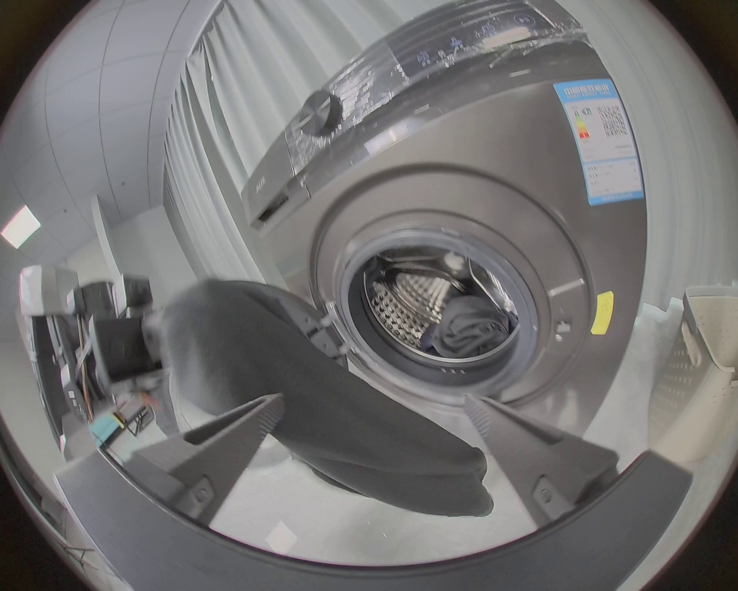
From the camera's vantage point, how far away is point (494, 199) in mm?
166

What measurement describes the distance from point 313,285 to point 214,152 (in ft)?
5.230

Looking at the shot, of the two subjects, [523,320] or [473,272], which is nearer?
[523,320]

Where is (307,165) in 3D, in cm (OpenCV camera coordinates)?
(-8.5, -17.7, 23.6)

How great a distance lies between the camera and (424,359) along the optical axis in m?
0.439

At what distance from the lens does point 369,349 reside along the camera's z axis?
419mm

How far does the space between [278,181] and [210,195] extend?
163.0 cm

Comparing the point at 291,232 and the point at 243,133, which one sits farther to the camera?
the point at 243,133

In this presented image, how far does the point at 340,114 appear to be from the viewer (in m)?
0.178

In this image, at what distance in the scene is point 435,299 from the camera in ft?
2.029

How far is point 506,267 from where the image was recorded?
0.635 ft

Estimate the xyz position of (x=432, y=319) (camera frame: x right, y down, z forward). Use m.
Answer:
(0.205, 0.079, 0.642)

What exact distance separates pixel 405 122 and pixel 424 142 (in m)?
0.029

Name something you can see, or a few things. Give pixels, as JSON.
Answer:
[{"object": "garment", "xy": [308, 385]}]

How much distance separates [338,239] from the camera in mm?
307

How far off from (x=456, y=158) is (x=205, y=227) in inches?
89.59

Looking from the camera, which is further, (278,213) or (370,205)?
(278,213)

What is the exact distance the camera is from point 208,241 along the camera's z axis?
1.672m
